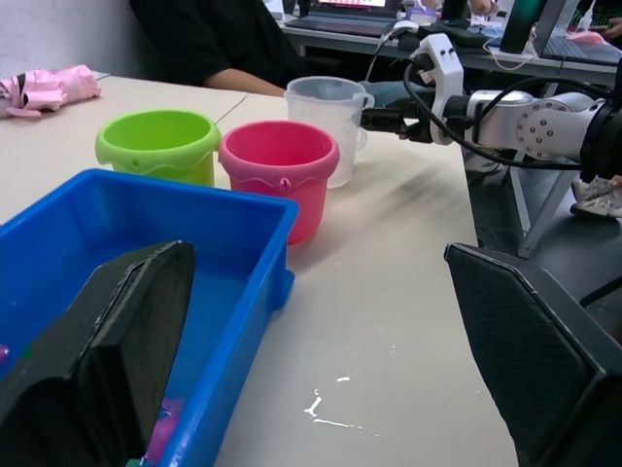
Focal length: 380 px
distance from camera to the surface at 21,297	270 millimeters
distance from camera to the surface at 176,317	85 millimeters
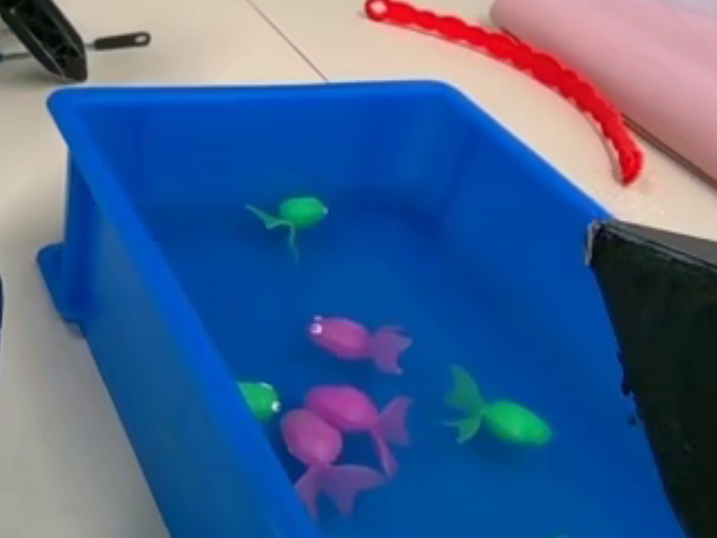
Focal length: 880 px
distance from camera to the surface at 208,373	225 millimeters
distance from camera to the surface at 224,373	226 millimeters
